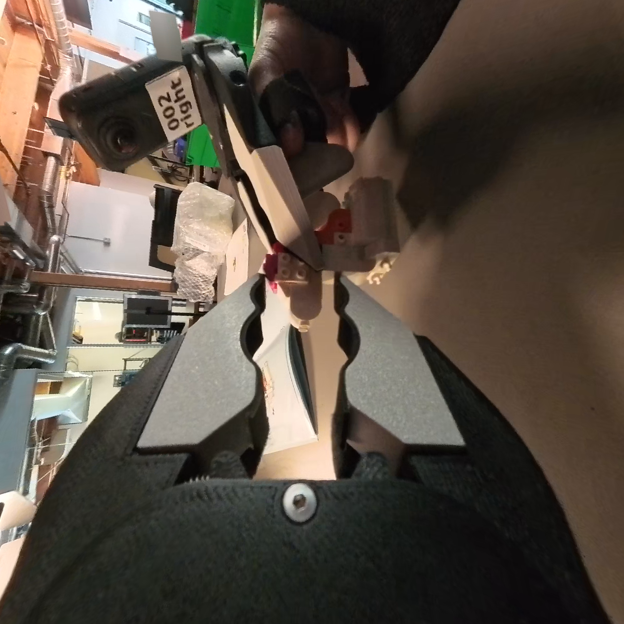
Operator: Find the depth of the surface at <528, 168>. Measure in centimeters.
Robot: Roughly 12.0 cm from the viewpoint.
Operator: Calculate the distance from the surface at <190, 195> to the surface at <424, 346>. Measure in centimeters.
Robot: About 58.4 cm, straight-line.
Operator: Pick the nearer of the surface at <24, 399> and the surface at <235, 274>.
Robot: It looks like the surface at <235, 274> is nearer.
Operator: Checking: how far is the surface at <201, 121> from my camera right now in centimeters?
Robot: About 21.0 cm from the camera.
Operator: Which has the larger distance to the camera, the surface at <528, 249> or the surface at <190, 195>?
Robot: Farther: the surface at <190, 195>
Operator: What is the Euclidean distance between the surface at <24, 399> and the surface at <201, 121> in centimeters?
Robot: That's roughly 534.1 cm.
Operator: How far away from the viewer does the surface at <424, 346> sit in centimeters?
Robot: Around 9.2 cm.
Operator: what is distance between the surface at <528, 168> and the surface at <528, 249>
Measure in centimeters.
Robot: About 3.4 cm.
